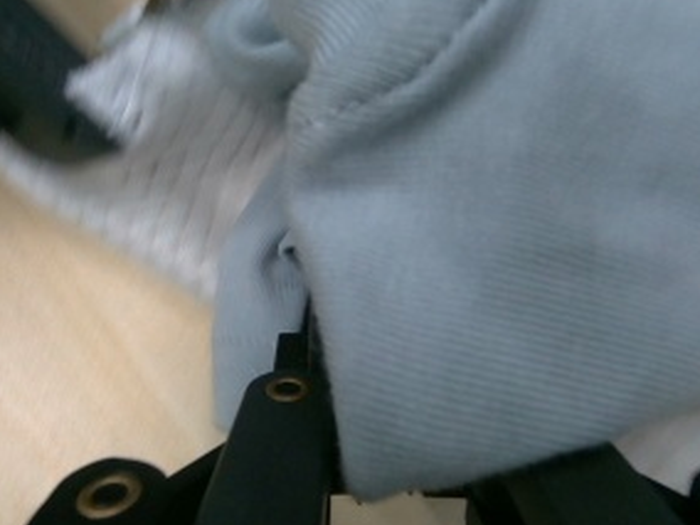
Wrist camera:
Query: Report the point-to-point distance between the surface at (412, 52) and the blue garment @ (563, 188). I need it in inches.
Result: It comes to 1.1 in.
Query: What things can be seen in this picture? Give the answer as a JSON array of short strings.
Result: ["grey-blue ribbed fabric", "white textured cloth", "black gripper parts with brass-coloured rings", "dark object in the top left corner", "light wood-coloured surface"]
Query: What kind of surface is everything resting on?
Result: It is a pale, wood-coloured surface, probably a table top.
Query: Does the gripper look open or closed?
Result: It's hard to tell, because the fabric hides much of the gripper.
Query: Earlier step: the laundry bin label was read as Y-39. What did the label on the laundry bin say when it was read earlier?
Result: It said Y-39.
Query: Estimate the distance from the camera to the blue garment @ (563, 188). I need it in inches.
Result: Close to 2.9 in.
